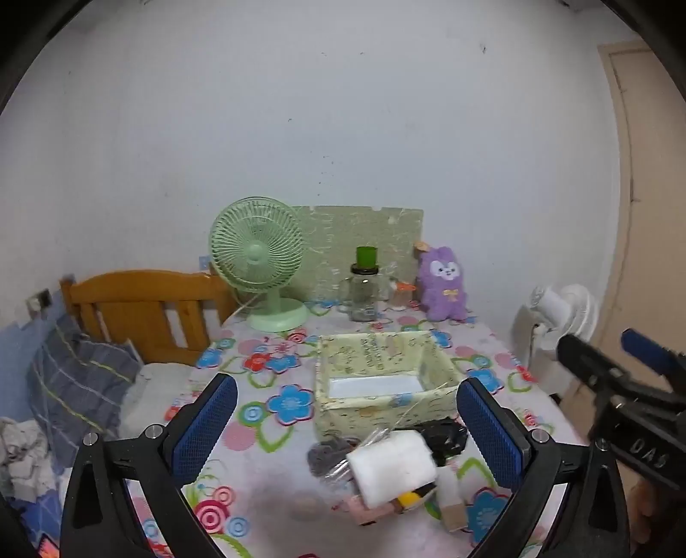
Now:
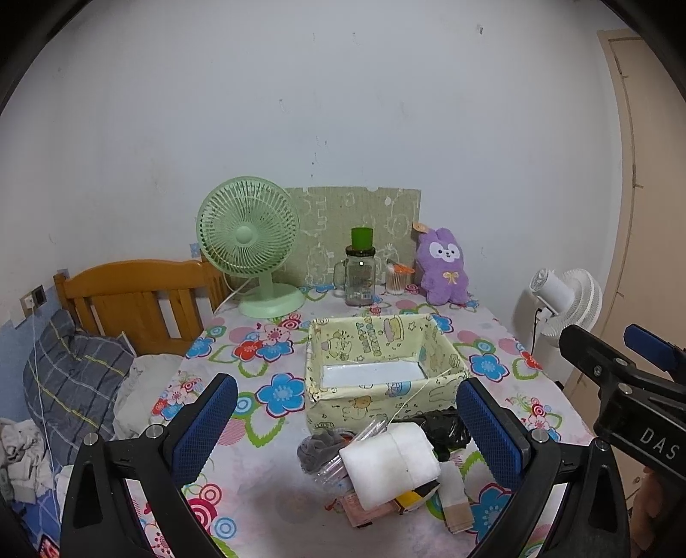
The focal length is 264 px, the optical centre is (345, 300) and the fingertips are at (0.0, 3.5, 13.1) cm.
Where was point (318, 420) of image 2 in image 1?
[326, 428]
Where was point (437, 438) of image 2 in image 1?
[434, 444]
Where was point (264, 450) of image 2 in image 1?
[275, 455]
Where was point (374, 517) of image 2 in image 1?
[378, 516]
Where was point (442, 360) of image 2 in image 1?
[440, 374]
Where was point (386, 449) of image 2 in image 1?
[388, 454]
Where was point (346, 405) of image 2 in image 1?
[353, 414]
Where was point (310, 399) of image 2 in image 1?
[320, 408]
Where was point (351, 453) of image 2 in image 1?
[357, 457]
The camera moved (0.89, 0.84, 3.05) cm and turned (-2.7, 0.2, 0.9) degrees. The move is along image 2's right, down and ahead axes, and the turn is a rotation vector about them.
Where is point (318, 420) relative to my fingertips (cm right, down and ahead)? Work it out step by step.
Match in image 1: (326, 428)
Lens distortion: small
Corrected for the turn = (326, 428) rotated by (2.7, -0.2, -0.9) degrees = (327, 413)
Disparity in x = 327 − 318 = 9 px, too small to triangulate
Estimated depth ≈ 28.9 cm
Right of the camera ≈ -3.2 cm
Down from the camera ≈ 14.2 cm
From the fingertips = (right, down, depth) − fingertips = (-3.2, 14.2, 28.9) − (0.0, 3.5, 13.1) = (-3.2, 10.7, 15.8) cm
Between the fingers? no
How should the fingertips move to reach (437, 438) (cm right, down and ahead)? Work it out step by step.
Match in image 1: (434, 444)
Lens distortion: too large to triangulate
Estimated depth ≈ 26.9 cm
Right of the camera ≈ 10.8 cm
Down from the camera ≈ 16.3 cm
From the fingertips = (right, down, depth) − fingertips = (10.8, 16.3, 26.9) − (0.0, 3.5, 13.1) = (10.8, 12.8, 13.8) cm
Between the fingers? no
